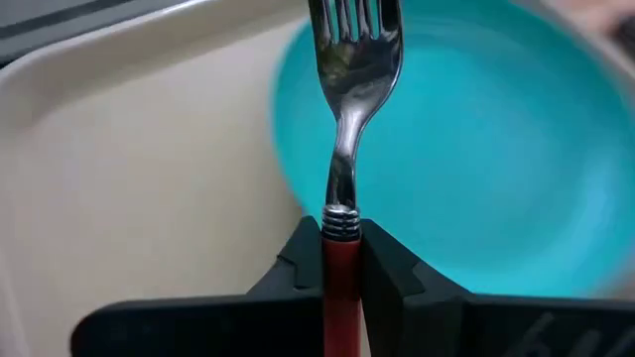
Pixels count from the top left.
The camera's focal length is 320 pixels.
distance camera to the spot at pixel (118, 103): 23 centimeters
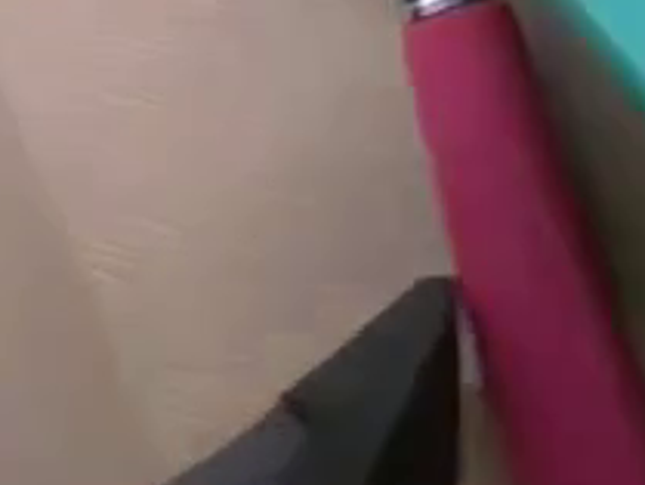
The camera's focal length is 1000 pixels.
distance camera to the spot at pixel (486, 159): 10 centimeters
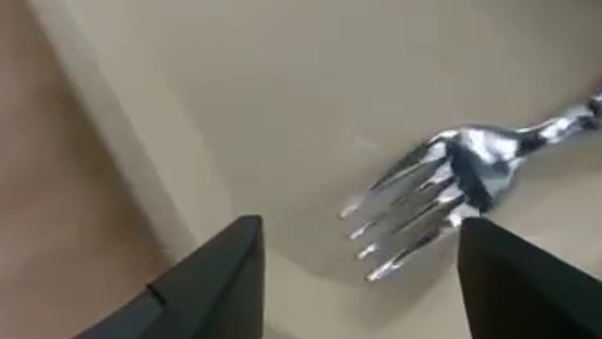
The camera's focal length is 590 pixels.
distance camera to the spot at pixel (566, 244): 18 centimeters
